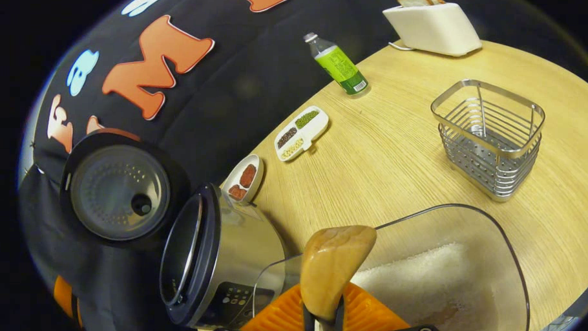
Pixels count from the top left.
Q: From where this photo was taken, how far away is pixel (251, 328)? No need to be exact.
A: The depth is 7 centimeters.
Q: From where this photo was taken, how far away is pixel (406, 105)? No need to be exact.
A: The depth is 31 centimeters.
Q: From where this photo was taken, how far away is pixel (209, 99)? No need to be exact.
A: The depth is 61 centimeters.
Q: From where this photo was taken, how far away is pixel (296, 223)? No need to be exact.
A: The depth is 34 centimeters.
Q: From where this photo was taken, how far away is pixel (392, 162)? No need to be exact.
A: The depth is 27 centimeters.
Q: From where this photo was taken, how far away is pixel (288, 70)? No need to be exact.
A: The depth is 60 centimeters.
